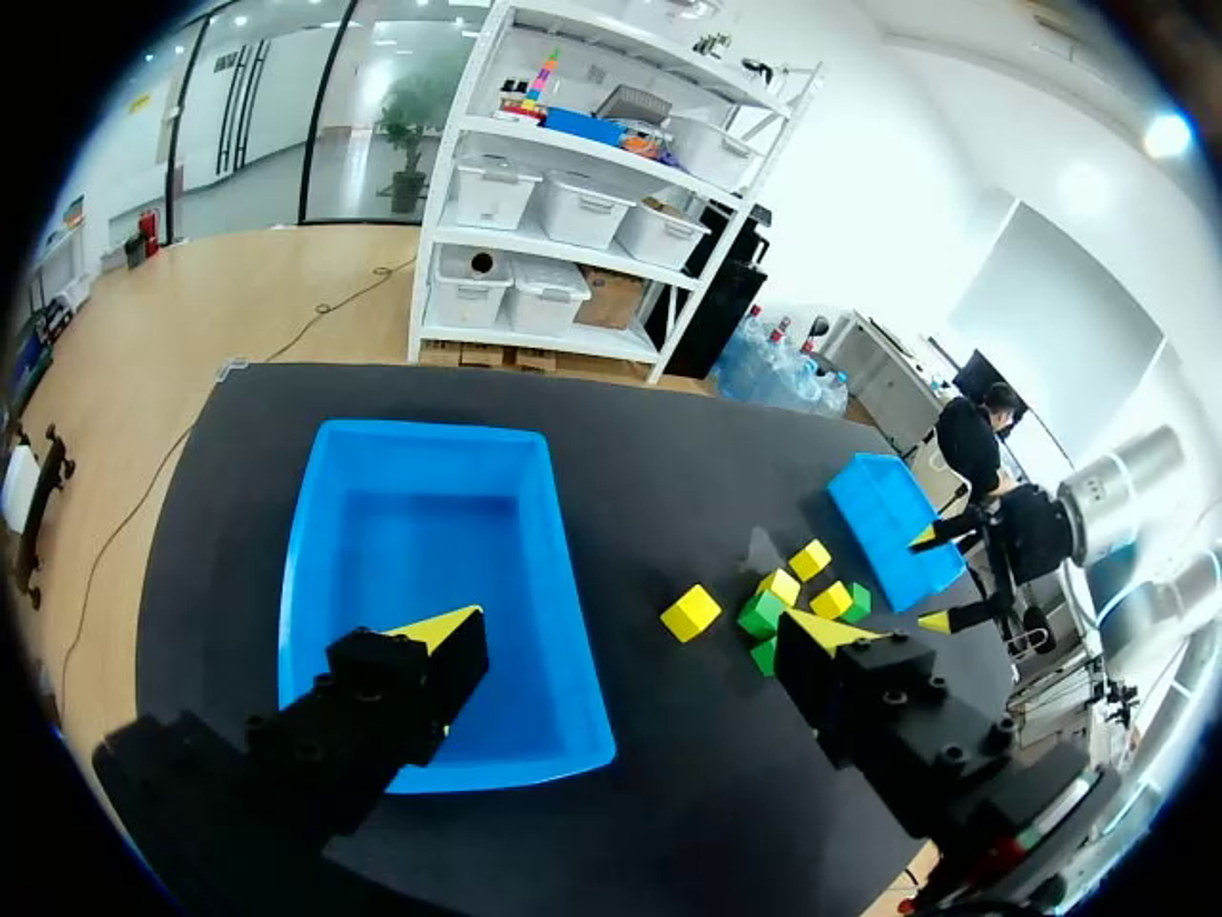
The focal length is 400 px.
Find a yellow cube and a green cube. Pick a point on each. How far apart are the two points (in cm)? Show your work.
Yellow cube: at (694, 612), depth ~ 29.1 cm
Green cube: at (760, 612), depth ~ 31.6 cm
Offset in the image plane ~ 6.4 cm
Depth offset = 31.6 - 29.1 = 2.5 cm
Total distance = sqrt(offset in the image plane**2 + depth offset**2) = sqrt(6.4**2 + 2.5**2) = 6.9 cm
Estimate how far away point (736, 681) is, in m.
0.294
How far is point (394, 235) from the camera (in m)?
1.945
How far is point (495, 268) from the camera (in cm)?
122.5
